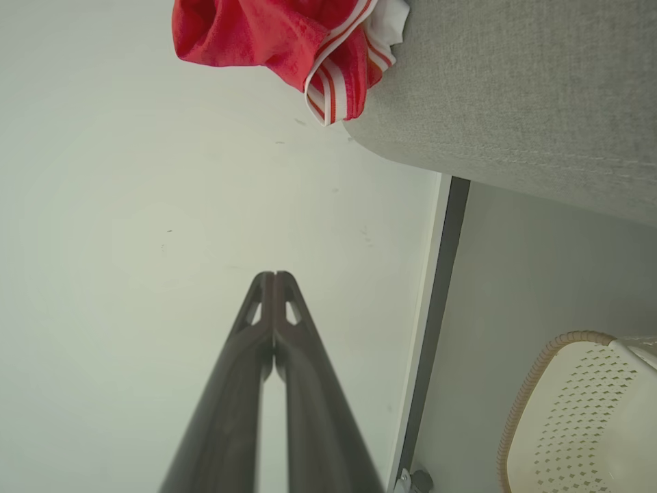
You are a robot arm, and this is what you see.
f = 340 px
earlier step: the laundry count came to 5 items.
### Which one is more distant from the lens: the point at (185, 373) or the seat @ (547, 96)?
point at (185, 373)

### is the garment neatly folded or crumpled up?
it's crumpled up.

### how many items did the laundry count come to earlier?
5 items

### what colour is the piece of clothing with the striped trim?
it's red, with white in the striped trim.

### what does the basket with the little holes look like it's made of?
plastic

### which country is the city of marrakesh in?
morocco

